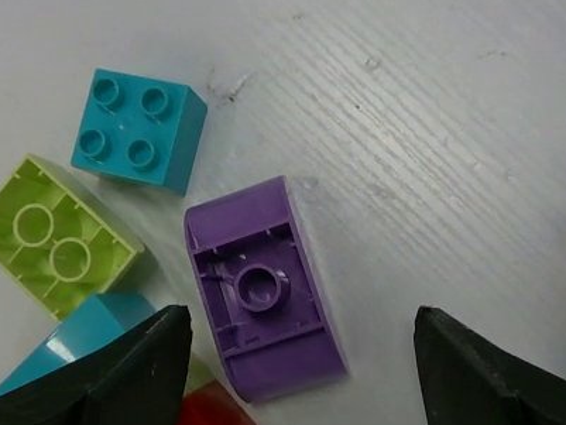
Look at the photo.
**To centre the teal brick seen at x=139, y=129 by extending the frame, which side should I extend, right or left?**
left

**Would the teal brick seen at x=139, y=129 appear on the right or left if this photo were shown mirrored?**
right

**If you numbered the purple brick seen at x=264, y=287 and the lime brick seen at x=55, y=236 from left to right, which would get number 1: the lime brick seen at x=55, y=236 or the purple brick seen at x=264, y=287?**
the lime brick

**Suppose a detector swapped the horizontal pixel positions of the lime brick seen at x=55, y=236 and the purple brick seen at x=264, y=287, with x growing rightward. Would the x-value it gives the lime brick seen at x=55, y=236 be too small or too large?**
too large

**Rotate this image 180 degrees: would the teal brick seen at x=139, y=129 then appear higher than the purple brick seen at x=264, y=287?**
no

